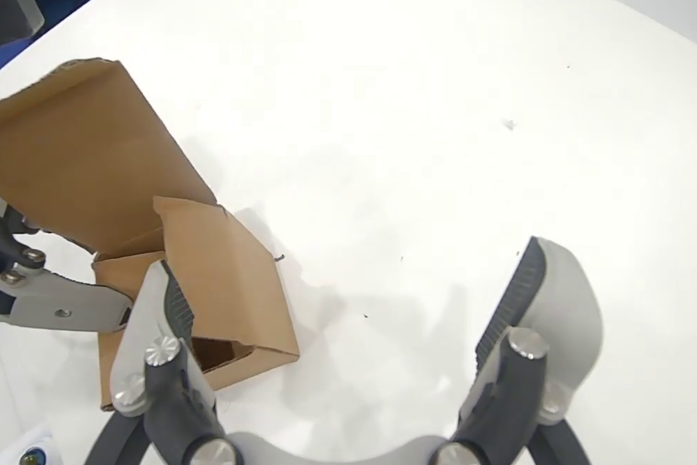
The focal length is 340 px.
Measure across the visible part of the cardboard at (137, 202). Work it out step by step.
Real size ≈ 17.9 cm
Endpoints: (7, 99), (291, 325)
Apparent size = √((291 - 7)² + (325 - 99)²) = 363 px
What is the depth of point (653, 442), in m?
0.179
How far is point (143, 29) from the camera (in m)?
0.381
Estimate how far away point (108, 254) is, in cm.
18.3
